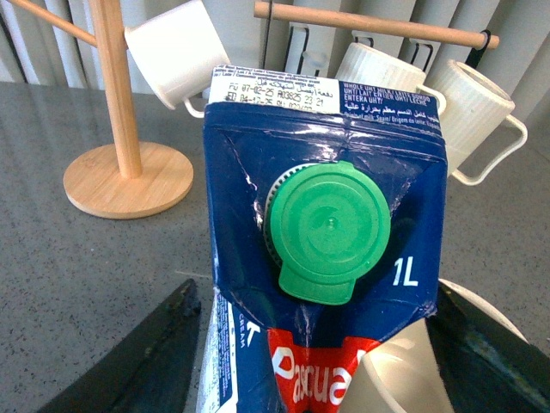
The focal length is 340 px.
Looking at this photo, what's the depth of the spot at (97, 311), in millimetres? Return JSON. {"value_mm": 247}
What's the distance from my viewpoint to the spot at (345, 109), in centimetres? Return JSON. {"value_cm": 8.9}
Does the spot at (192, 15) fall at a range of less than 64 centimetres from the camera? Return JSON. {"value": true}
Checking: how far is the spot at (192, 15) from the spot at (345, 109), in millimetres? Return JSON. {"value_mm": 233}
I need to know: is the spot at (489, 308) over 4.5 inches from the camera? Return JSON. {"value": true}
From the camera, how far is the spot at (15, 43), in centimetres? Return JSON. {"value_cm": 47.5}
